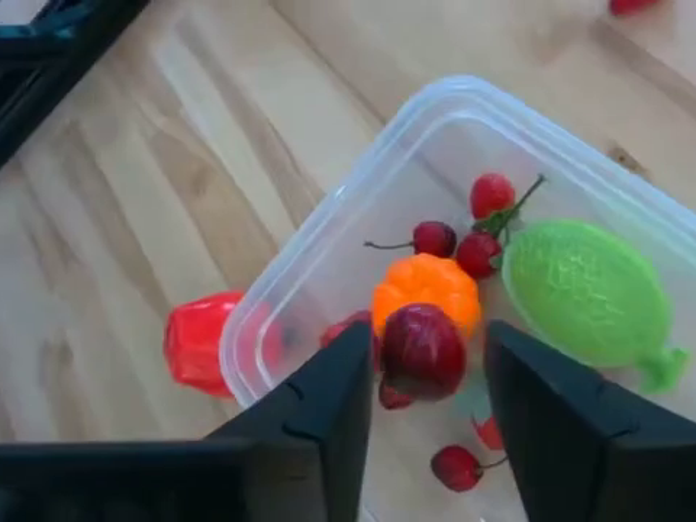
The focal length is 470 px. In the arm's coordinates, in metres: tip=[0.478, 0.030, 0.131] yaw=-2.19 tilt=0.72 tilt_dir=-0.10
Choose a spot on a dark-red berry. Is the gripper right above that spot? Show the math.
Dark-red berry: at (422, 348)
Spot straight below the gripper: (441, 339)
Gap right in the image ≈ -0.005 m
Gap up in the image ≈ -0.002 m
Image right, in the arm's axes = (cos(yaw), sin(yaw)) = (cos(-2.19), sin(-2.19)) = (-0.580, -0.814)
Image up, in the arm's axes = (-sin(yaw), cos(yaw)) = (0.814, -0.580)
Move = gap right · image right + gap up · image up = -0.005 · (-0.580, -0.814) + (-0.002) · (0.814, -0.580) = (0.001, 0.005) m
Goal = tip + move = (0.478, 0.030) + (0.001, 0.005) = (0.479, 0.035) m
Distance to move = √(0.001² + 0.005²) = 0.005 m
Lined up (within 0.02 m)? 0.005 < 0.02, so yes
